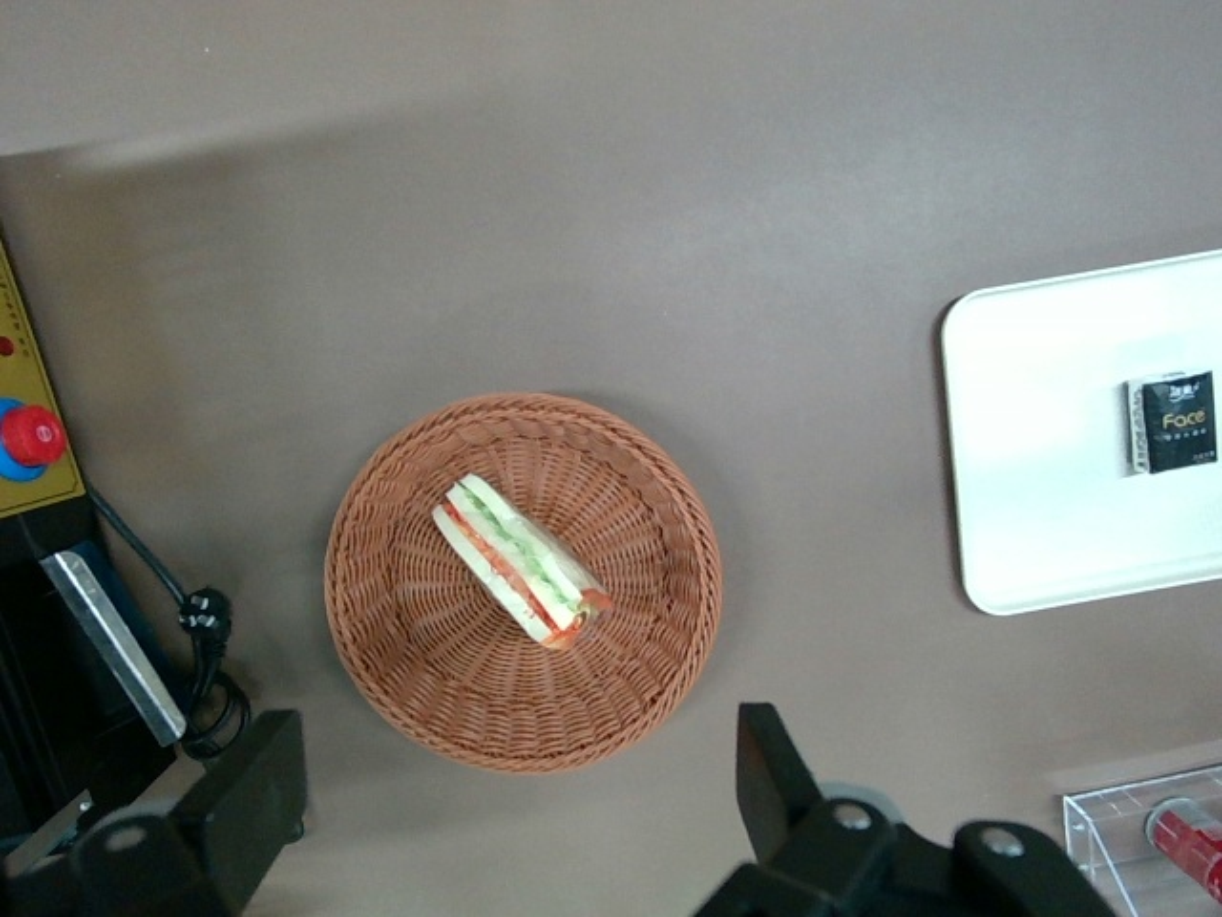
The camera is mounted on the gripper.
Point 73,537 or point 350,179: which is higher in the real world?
point 73,537

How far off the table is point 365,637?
~4.3 cm

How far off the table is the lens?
~58.2 cm

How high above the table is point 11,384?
~5.3 cm

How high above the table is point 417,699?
~4.0 cm

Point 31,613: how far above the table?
~9.5 cm

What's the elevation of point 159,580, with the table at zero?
~2.4 cm

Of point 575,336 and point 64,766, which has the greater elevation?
point 64,766

